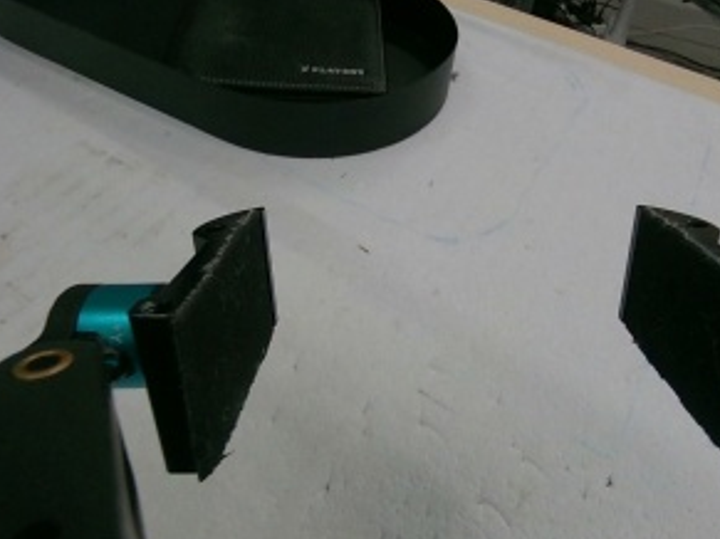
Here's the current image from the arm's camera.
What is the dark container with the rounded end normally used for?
It is used for holding or carrying items.
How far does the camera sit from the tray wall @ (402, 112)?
Close to 25.0 centimeters.
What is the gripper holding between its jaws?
The gripper is not holding anything; its jaws are open and empty.
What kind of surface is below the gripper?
A scuffed white tabletop
